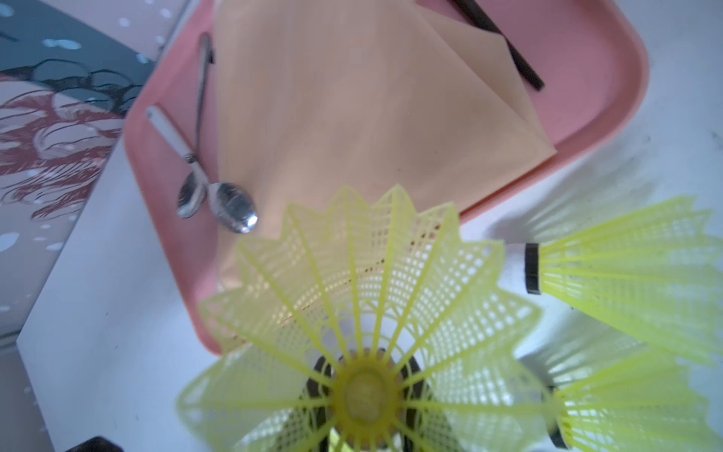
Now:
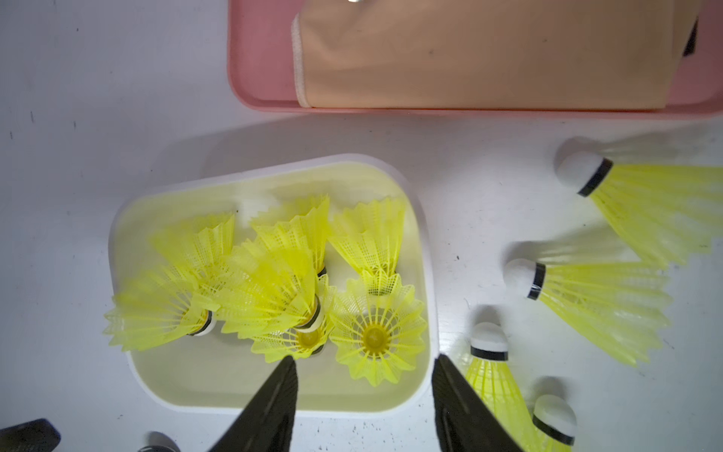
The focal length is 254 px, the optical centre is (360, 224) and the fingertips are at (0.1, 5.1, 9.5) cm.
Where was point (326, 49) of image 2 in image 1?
[243, 284]
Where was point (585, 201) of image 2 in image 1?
[543, 296]
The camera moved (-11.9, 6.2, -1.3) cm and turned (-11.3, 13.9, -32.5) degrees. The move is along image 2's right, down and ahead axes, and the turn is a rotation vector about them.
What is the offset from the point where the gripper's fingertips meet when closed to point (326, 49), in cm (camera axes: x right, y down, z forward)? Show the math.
In image 1: (243, 284)
Lens distortion: small
Corrected for the turn = (243, 284) rotated by (11.3, -13.9, 32.5) degrees = (158, 138)
Disparity in x = 158 - 326 = -168 px
Pixels from centre = 158 - 360 = -202 px
Depth = (focal length * move right - pixels from centre * move ahead) / disparity = (254 * (-11.9) - (-202) * (-1.3)) / (-168) = (-3022.6 - 262.6) / (-168) = -3285.2 / (-168) = 19.6 cm
Right of the camera ≈ -2.6 cm
Down from the camera ≈ -12.7 cm
Offset = (right, down, depth) - fingertips = (-2.6, -12.7, 19.6) - (0.1, 5.1, 9.5) = (-2.7, -17.8, 10.1) cm
If I closed now, would that point be between the fingertips? no
